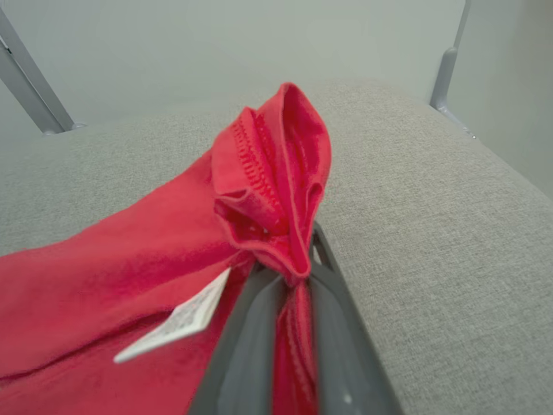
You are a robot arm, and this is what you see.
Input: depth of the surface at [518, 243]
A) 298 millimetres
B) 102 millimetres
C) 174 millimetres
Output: C
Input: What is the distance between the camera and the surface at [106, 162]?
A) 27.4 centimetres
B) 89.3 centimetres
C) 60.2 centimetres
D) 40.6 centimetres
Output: A
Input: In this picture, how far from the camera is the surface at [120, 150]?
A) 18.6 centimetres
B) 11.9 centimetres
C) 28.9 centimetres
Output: C
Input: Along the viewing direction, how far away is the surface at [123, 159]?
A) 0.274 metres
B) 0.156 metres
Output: A
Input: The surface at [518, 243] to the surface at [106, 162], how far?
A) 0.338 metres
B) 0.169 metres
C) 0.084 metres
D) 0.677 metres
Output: A
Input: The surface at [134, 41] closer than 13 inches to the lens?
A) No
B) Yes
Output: A
